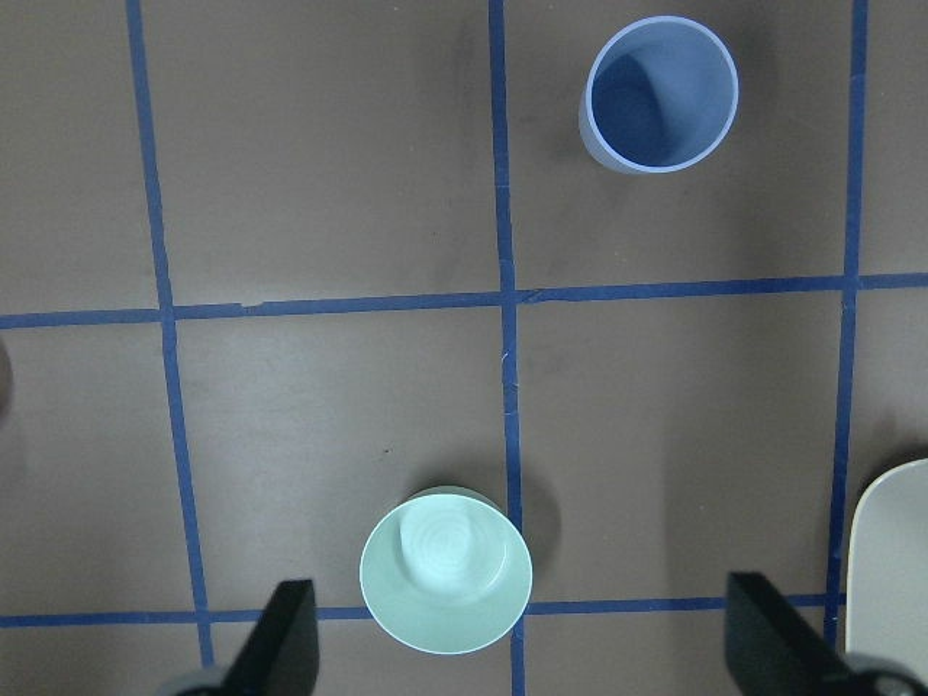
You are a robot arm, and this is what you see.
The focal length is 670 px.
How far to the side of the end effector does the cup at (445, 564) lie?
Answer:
Left: 3.1 centimeters.
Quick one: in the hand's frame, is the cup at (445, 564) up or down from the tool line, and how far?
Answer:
Down: 14.0 centimeters.
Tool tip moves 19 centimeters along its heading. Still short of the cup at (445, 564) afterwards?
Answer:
Yes.
